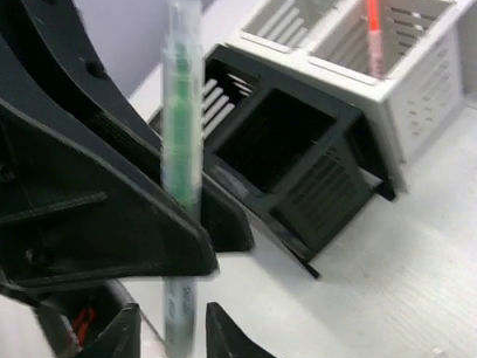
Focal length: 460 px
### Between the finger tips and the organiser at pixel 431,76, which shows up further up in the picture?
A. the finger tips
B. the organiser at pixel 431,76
B

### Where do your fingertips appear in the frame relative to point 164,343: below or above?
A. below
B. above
B

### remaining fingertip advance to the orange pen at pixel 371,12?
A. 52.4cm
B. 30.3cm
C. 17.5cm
B

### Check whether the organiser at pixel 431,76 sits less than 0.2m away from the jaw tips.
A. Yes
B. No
B

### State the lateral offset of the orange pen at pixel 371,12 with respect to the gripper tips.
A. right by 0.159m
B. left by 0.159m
A

